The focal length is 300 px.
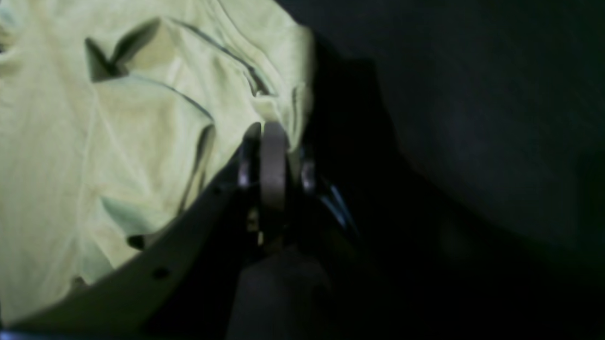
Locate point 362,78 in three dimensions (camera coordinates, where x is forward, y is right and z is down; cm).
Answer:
(12.8, 2.5, -3.9)

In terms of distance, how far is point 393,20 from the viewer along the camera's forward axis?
0.119 metres

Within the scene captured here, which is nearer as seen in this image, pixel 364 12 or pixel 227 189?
pixel 227 189

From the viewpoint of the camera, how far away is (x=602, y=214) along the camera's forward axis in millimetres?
95

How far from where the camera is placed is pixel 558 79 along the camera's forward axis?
9.6 cm

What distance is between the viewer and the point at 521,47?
100 millimetres

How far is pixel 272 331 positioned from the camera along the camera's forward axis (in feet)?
0.540

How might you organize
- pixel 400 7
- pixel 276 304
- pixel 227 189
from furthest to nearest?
pixel 276 304 > pixel 400 7 > pixel 227 189

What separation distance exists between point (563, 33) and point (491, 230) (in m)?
0.066

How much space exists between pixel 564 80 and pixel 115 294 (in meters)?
0.131

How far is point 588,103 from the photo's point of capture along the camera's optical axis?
0.093 metres

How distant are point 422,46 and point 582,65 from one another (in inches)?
1.85

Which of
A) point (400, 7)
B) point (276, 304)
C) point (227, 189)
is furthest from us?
point (276, 304)

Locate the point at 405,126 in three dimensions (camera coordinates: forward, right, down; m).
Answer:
(0.121, 0.041, -0.017)

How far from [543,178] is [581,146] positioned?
0.044 ft

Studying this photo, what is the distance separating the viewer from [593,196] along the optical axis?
0.095m

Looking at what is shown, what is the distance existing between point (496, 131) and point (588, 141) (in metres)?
0.024

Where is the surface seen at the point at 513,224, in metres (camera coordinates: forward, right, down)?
(0.107, 0.072, 0.019)

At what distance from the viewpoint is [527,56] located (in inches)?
3.91

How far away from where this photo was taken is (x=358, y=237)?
0.068 m

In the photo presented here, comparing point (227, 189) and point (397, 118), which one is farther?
point (397, 118)

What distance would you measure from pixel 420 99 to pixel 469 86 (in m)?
0.016
